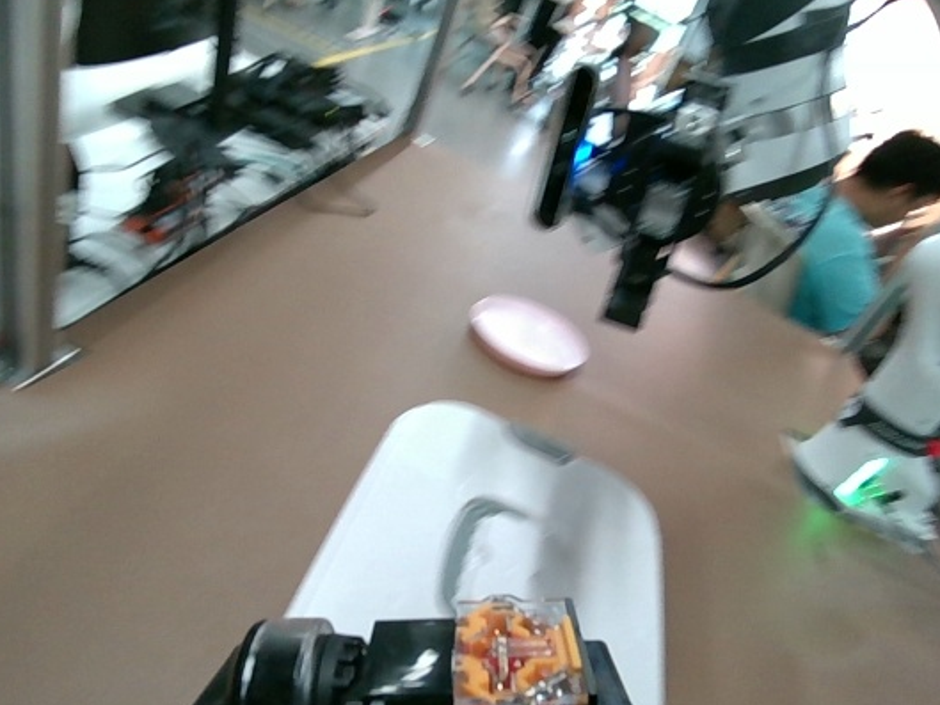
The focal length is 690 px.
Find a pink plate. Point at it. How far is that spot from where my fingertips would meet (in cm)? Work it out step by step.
Where the fingertips would meet: pixel (422, 671), depth ≈ 16.4 cm
Pink plate: pixel (525, 336), depth ≈ 104.2 cm
Forward = object depth - fingertip depth = 104.2 - 16.4 = 87.8 cm
Right of the fingertips ≈ 10.0 cm
Down from the fingertips ≈ -17.5 cm
Straight-line distance = √(forward² + right² + down²) = √(87.8² + 10.0² + (-17.5)²) = 90.1 cm
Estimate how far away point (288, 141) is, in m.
1.258
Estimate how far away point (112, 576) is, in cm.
53.0
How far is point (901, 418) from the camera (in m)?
0.970
